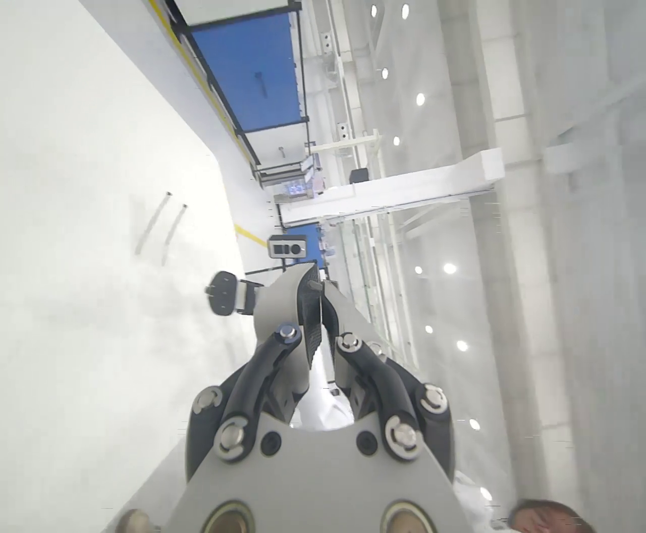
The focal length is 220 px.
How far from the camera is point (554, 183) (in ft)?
8.21

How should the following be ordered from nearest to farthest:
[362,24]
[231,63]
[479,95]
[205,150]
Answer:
[205,150], [231,63], [479,95], [362,24]

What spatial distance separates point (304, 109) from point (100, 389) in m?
2.38

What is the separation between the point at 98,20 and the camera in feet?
2.90

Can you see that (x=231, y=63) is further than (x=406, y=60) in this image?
No

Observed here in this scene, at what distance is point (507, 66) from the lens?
103.72 inches

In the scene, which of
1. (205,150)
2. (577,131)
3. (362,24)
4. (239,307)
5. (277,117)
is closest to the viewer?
(239,307)

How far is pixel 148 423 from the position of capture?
0.26 m

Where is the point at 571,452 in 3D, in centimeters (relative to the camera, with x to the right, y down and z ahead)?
(294.7, 209.6, 260.2)

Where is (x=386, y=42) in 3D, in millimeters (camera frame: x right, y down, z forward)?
(1107, -3691, 3627)

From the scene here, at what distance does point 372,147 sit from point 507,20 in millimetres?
1897

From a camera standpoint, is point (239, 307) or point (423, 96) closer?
point (239, 307)

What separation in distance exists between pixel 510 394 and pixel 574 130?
3.16 meters

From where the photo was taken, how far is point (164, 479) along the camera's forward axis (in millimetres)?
268

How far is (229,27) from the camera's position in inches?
53.67

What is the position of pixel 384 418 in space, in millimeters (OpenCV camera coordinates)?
(18, 40, 62)

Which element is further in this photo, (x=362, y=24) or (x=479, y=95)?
(x=362, y=24)

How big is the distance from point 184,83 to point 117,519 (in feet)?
6.39

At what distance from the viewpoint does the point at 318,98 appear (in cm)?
370.7

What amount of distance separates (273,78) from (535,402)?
4.22 meters

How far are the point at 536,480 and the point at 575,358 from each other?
1700 millimetres

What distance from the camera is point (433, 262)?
3.84m

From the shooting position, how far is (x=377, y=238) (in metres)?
4.52
